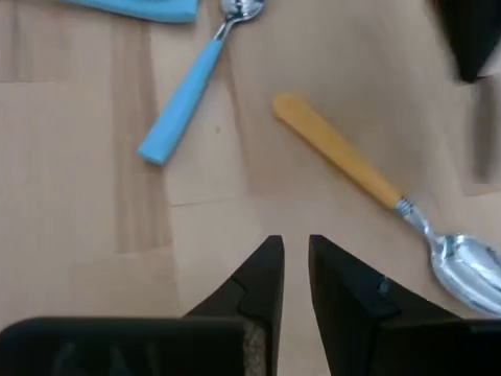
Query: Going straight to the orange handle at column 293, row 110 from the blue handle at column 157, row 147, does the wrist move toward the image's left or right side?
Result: right
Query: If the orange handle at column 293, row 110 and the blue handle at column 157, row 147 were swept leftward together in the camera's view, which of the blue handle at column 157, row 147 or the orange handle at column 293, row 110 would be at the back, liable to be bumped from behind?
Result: the orange handle
